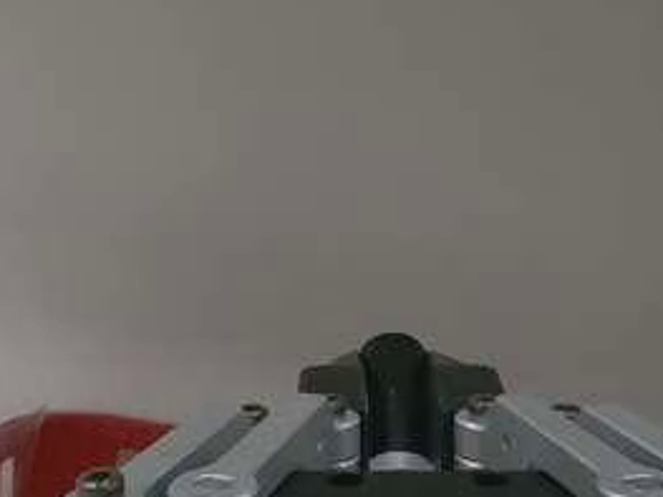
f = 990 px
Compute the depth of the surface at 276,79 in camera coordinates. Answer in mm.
382mm
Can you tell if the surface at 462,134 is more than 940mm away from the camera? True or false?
false
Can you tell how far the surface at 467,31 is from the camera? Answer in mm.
379mm
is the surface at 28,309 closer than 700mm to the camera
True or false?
true
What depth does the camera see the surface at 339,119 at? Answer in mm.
383mm
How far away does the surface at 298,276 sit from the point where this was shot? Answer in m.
0.389m
